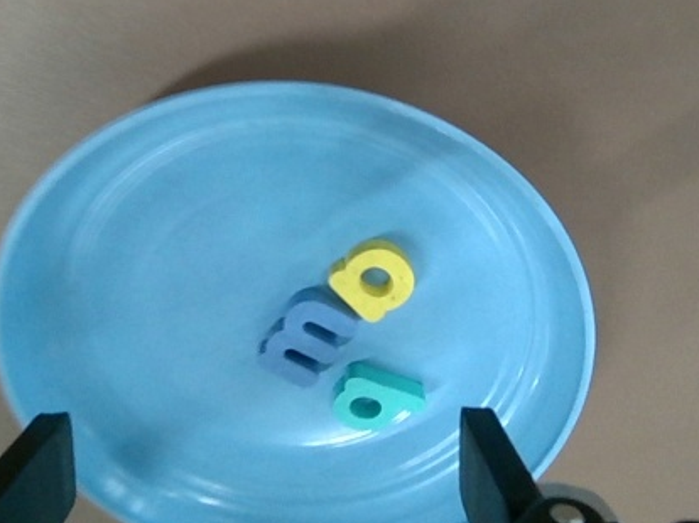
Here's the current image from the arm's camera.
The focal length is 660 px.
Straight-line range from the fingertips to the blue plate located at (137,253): 0.084 meters.
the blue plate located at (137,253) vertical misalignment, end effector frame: 0.030 meters up.
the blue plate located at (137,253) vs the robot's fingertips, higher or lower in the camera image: Higher.
